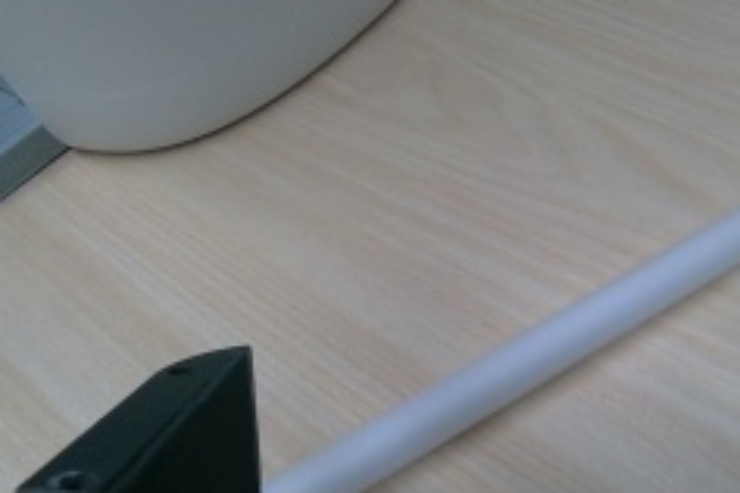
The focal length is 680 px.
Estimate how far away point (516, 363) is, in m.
0.143
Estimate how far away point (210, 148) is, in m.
0.199
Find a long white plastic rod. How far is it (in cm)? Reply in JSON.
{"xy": [473, 394], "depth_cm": 14.1}
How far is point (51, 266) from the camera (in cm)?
17.7
